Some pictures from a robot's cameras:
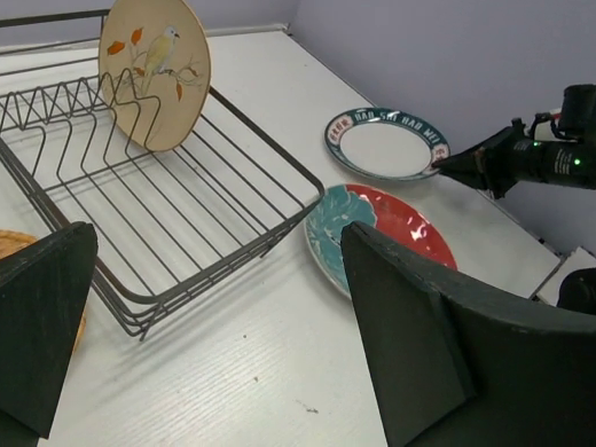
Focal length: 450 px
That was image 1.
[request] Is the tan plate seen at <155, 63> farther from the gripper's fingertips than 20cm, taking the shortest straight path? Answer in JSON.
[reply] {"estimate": true}
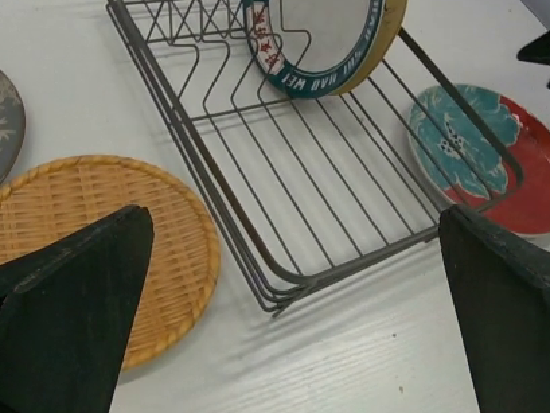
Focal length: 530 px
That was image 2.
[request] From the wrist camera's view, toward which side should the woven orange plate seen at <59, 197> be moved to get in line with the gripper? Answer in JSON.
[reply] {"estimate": "right"}
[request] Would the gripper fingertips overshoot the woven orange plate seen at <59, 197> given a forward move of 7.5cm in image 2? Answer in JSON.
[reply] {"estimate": false}
